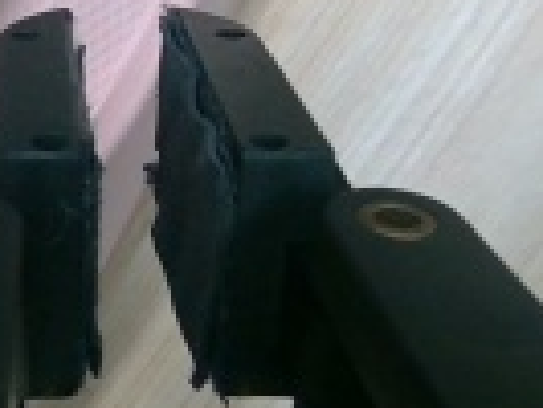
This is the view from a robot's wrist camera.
| the spot at pixel <173, 389> depth (from camera) | 17.1cm. |
| the spot at pixel <263, 263> depth (from camera) | 8.7cm. |
| depth at the spot at pixel <238, 365> | 9.0cm. |
| sensor-to-spot at pixel <438, 250> distance | 7.9cm. |
| the spot at pixel <51, 361> distance from lens | 8.7cm. |
| the spot at pixel <263, 263> distance from the spot at pixel <51, 361> | 2.3cm. |
| the spot at pixel <136, 63> depth from viewpoint | 16.6cm. |
| the spot at pixel <540, 71> z distance from camera | 18.3cm. |
